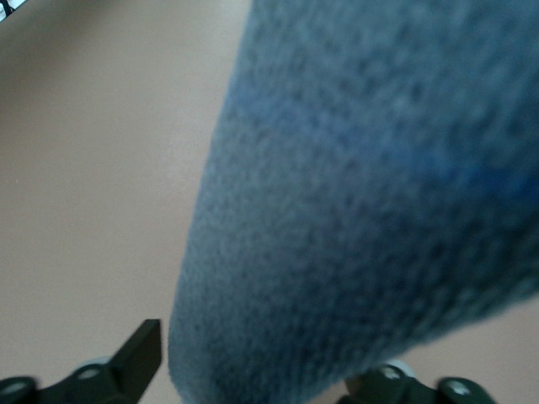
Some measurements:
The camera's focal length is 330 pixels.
Question: Lateral offset, tool tip to the towel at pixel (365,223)? (Unit: mm) No need to be exact. Tell me briefly.
Answer: From here, 32 mm to the right.

Question: How should the TCP move vertically in its camera image, up or down, to point straight at the towel? Answer in a sentence.
Answer: I'd say up.

